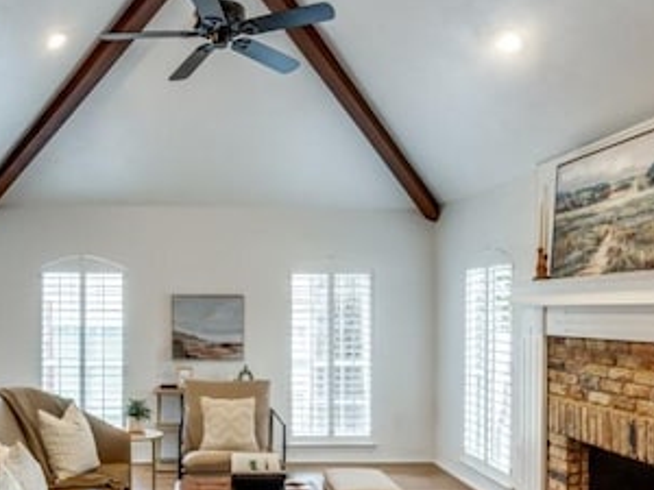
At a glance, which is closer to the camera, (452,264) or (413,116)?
(413,116)

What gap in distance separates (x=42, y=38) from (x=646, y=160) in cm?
390

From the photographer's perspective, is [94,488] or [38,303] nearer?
[94,488]

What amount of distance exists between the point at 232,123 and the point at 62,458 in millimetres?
3467

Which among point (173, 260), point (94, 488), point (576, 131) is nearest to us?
point (94, 488)

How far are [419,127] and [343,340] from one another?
8.14 feet

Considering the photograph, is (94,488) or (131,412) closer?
(94,488)

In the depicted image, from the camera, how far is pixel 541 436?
5.27m

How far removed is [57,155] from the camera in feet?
21.4

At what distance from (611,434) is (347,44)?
332cm

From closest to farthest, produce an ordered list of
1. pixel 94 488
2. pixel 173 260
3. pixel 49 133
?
pixel 94 488
pixel 49 133
pixel 173 260

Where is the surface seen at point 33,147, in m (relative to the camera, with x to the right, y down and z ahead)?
(-2.68, -0.89, 6.12)

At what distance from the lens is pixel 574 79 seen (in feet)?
15.1

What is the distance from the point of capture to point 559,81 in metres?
4.70

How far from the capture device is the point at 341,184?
7.35m

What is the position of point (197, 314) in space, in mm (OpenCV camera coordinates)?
(-1403, 754, 7260)

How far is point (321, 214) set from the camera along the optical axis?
7.67 metres

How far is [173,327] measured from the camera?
7.20 m

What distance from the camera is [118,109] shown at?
20.3ft

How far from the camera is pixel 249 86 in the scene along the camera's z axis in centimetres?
620

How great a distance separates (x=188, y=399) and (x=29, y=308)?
7.20 ft

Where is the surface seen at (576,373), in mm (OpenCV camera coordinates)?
(1655, 898, 4934)

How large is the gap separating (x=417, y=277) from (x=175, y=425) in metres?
3.07
